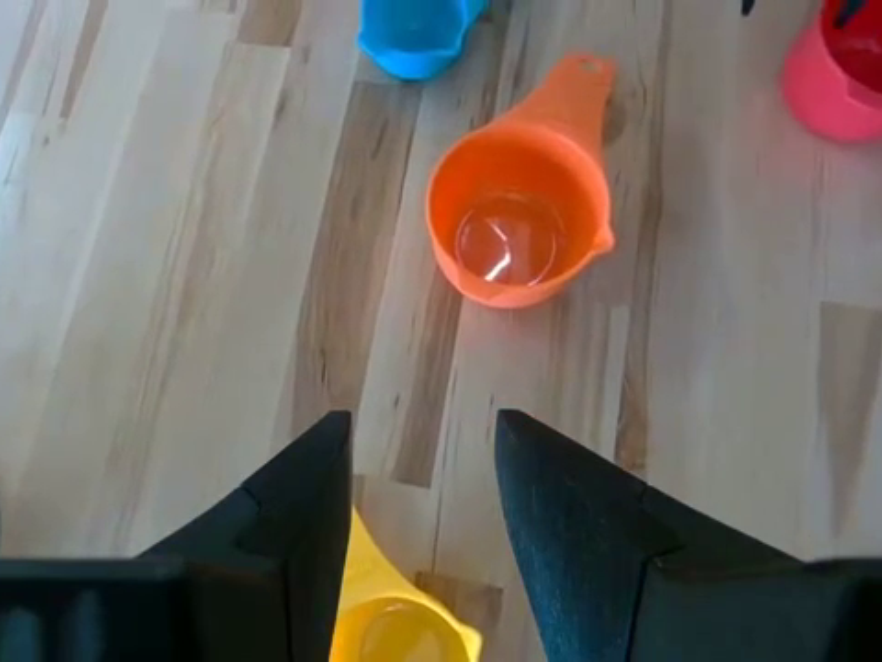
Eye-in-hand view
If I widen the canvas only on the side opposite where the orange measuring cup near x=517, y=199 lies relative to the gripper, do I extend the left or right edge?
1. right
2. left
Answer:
2
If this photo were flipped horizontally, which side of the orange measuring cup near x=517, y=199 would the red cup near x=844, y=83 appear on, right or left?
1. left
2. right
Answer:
1
